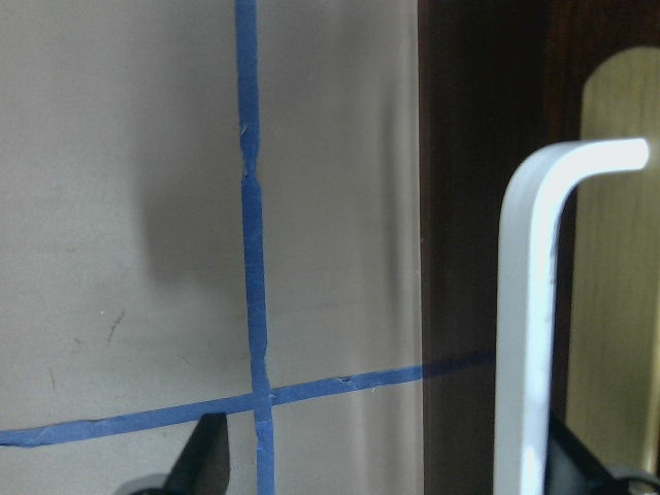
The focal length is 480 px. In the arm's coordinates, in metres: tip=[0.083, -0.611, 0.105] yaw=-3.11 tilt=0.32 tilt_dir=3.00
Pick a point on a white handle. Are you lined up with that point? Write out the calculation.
White handle: pixel (539, 188)
Going straight down, the gripper lands at: (293, 320)
Error right in the image ≈ 0.036 m
Error up in the image ≈ 0.077 m
Image right, in the arm's axes = (cos(yaw), sin(yaw)) = (cos(-3.11), sin(-3.11)) = (-1.000, -0.032)
Image up, in the arm's axes = (-sin(yaw), cos(yaw)) = (0.032, -1.000)
Move = error right × image right + error up × image up = 0.036 × (-1.000, -0.032) + 0.077 × (0.032, -1.000) = (-0.034, -0.078) m
Target = tip + move = (0.083, -0.611) + (-0.034, -0.078) = (0.049, -0.689) m
Distance to move = √((-0.034)² + (-0.078)²) = 0.085 m
Lined up (within 0.02 m)? 0.085 ≥ 0.02, so no
